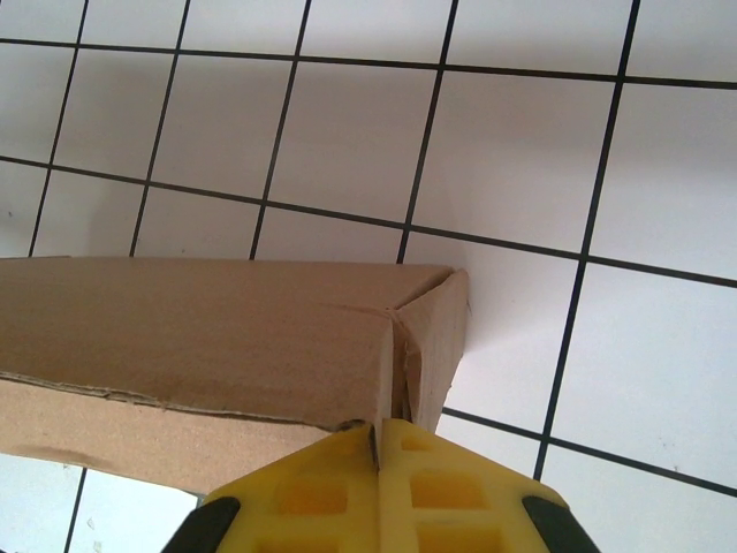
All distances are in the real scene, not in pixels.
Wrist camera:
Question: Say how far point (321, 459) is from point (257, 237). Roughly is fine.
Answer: 25 centimetres

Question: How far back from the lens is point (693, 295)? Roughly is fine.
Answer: 23 centimetres

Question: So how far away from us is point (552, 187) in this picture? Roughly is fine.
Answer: 25 centimetres

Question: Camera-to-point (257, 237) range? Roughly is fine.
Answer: 30 centimetres

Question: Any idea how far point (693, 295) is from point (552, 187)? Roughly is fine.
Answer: 9 centimetres

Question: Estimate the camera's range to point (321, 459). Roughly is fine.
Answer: 7 centimetres

